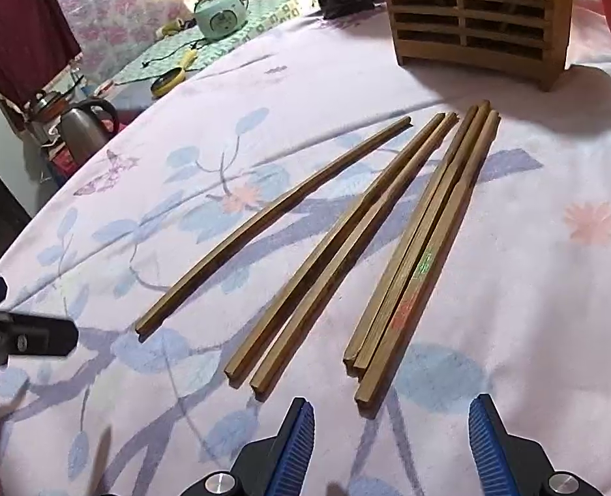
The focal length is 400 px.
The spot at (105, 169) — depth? 37.3 cm
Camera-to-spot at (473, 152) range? 21.7 cm
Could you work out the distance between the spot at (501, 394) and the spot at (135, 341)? 18.1 cm
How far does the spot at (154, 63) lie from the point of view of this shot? 179.7 cm
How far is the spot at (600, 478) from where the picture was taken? 8.9 cm
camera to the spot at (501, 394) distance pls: 12.4 cm
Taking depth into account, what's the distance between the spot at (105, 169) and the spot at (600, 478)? 44.5 cm
